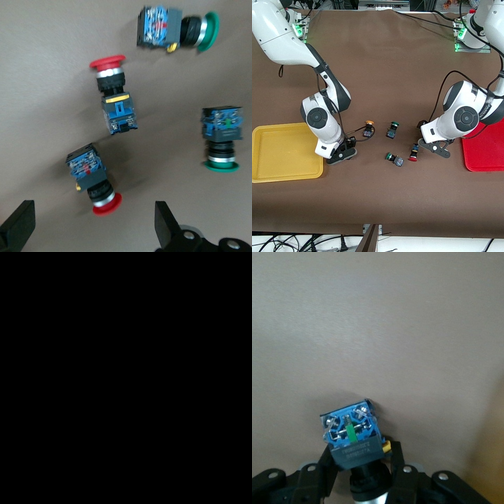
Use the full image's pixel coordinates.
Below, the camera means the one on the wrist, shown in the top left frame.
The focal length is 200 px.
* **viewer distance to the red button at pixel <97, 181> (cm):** 22.4
